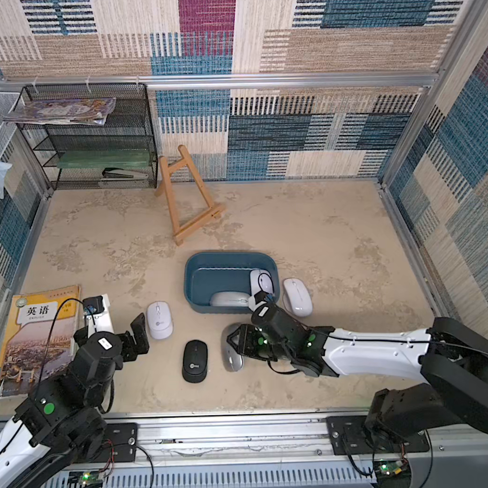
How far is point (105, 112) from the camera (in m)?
0.868
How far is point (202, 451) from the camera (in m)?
0.741
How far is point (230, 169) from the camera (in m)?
1.224
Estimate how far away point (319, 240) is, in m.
1.081
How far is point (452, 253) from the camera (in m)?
0.956
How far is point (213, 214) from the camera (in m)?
1.079
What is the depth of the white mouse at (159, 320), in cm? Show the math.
Edge pixels: (159, 300), (159, 340)
Physical size ≈ 10.0 cm
Size in the image = 340 - 300 = 40 px
Focal length ≈ 360 px
Distance = focal length · physical size / size in the image = 360 · 10.0 / 40 = 90.0 cm
